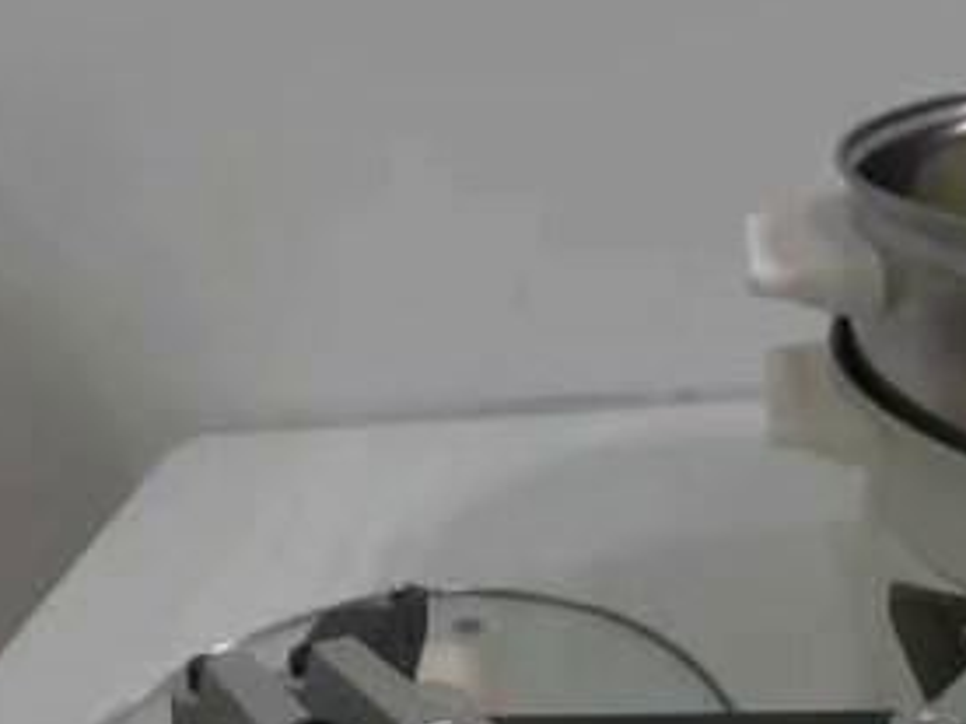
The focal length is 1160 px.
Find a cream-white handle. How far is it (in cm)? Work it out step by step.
Position in the image: (813, 264)
Edges: (747, 255), (880, 255)
Size in the image = 880 − 747 = 133 px
Real size ≈ 4.6 cm
Distance from the camera = focal length × real size ÷ size in the image = 1160 × 4.6 ÷ 133 = 40.1 cm
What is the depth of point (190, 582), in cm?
62.3
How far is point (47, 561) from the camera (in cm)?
83.8
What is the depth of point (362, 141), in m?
0.72
